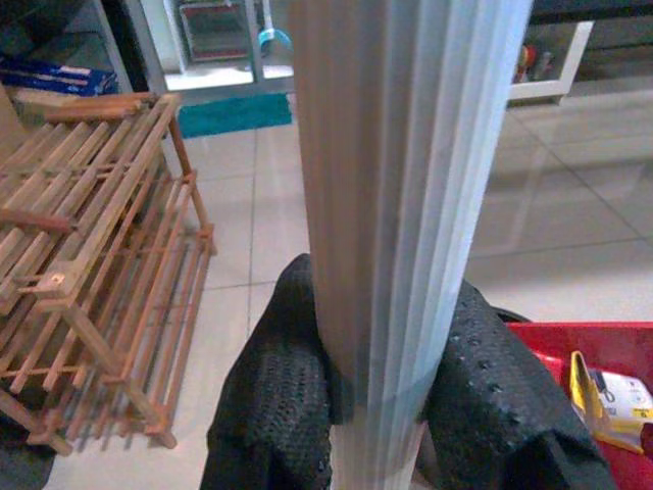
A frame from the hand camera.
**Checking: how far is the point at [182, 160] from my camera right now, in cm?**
95.6 centimeters

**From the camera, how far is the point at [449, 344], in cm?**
6.6 centimeters

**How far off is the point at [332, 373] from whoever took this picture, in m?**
0.069 meters

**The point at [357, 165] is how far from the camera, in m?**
0.054 meters

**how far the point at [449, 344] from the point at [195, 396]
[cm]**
88.5 centimeters

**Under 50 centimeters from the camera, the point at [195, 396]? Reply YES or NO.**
NO

